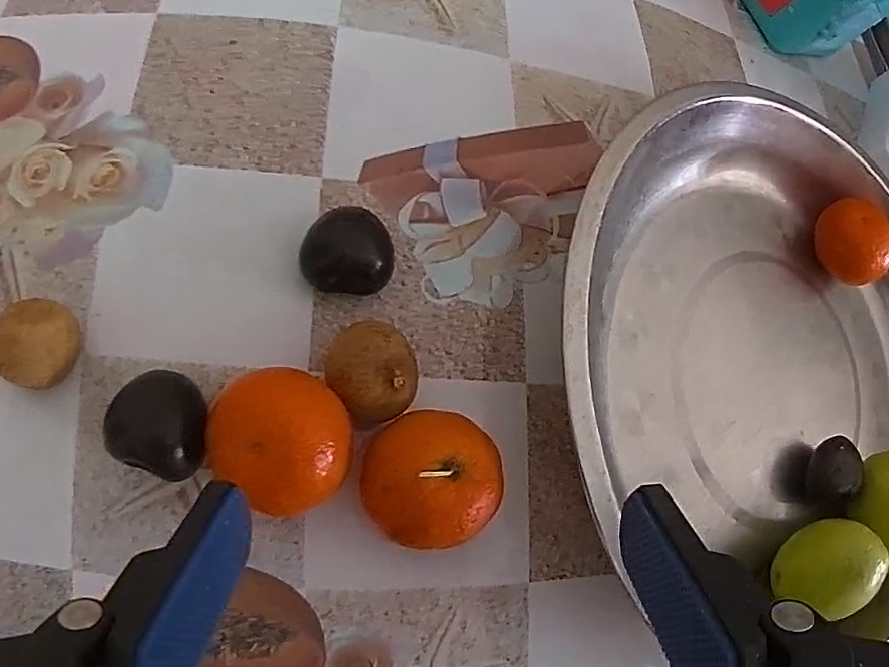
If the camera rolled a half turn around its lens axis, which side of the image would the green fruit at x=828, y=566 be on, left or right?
Left.

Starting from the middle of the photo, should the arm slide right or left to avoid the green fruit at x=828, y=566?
Left.

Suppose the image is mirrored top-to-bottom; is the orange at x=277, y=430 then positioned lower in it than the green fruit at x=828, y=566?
Yes.

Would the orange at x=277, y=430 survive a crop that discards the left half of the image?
No.

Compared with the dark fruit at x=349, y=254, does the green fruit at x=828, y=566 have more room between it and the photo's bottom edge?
No.

